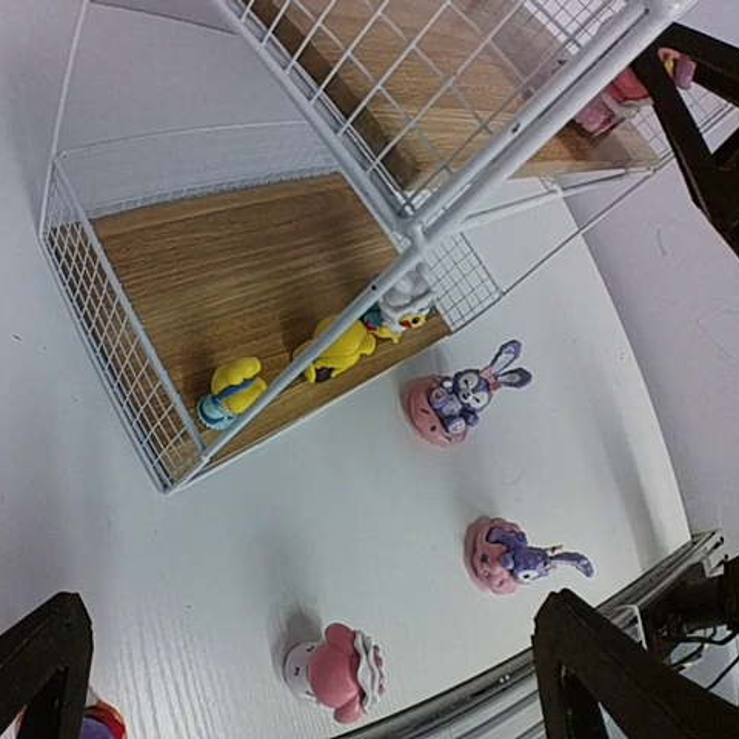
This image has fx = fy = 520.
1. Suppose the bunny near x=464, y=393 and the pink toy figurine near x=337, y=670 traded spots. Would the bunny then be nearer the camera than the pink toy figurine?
yes
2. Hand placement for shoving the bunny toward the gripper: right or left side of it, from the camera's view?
right
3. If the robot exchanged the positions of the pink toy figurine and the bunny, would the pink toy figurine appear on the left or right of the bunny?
right
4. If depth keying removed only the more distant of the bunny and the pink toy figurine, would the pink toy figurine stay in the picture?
yes
